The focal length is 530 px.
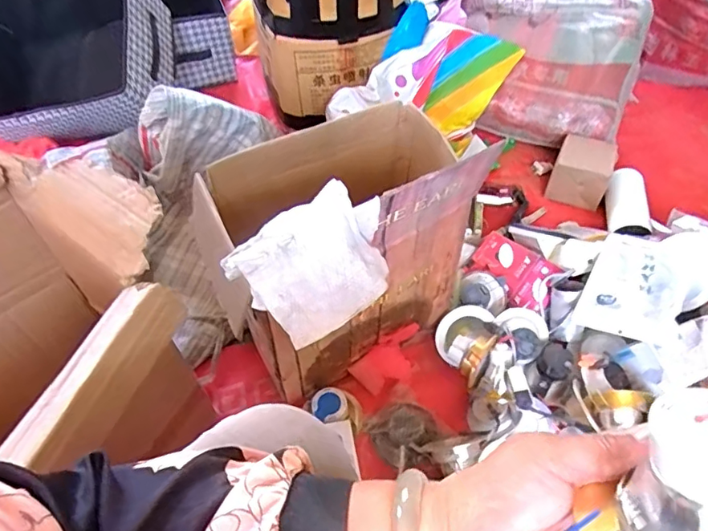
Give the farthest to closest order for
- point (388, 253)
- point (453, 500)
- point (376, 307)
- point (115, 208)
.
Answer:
point (376, 307) → point (388, 253) → point (115, 208) → point (453, 500)

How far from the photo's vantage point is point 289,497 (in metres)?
0.276

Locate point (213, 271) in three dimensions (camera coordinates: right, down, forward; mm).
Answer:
(-270, 12, 1017)

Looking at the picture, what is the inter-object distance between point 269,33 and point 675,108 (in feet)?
3.464

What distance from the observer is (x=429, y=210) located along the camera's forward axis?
0.620 m

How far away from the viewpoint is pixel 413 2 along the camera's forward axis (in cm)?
117.6

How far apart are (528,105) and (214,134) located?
686 mm

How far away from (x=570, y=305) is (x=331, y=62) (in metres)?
0.710

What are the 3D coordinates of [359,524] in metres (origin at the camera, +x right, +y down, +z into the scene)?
(0.003, 0.128, 0.263)

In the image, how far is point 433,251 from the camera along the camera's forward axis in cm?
71.1

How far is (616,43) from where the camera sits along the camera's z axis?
1167 mm

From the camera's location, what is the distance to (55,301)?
75.8 centimetres

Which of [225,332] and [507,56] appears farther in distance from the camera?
[507,56]

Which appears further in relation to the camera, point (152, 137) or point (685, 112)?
point (685, 112)

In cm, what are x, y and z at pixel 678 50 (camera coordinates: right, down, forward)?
(81.7, -54.0, 133.6)

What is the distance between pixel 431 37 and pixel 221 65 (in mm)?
601

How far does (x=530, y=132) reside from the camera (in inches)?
48.20

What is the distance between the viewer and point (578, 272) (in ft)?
3.050

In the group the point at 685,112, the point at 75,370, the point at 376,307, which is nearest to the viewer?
the point at 75,370

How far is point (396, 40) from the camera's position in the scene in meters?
1.165

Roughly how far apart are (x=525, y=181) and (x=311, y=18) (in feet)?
1.902

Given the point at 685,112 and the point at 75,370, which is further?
the point at 685,112

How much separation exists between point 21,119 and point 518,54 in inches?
43.54
